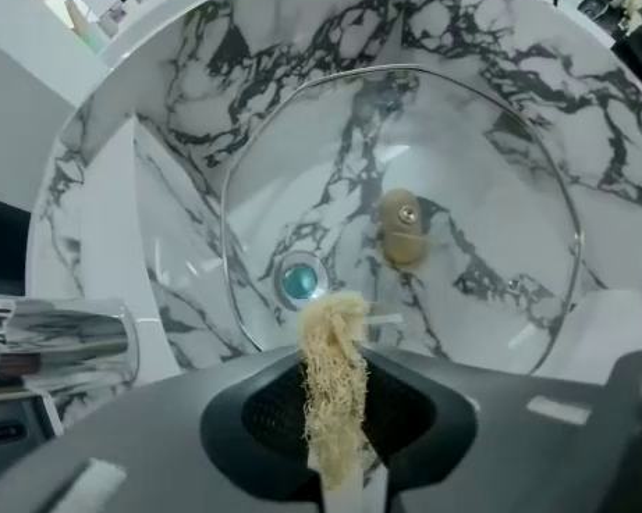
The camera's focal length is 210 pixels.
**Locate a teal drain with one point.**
[301, 280]

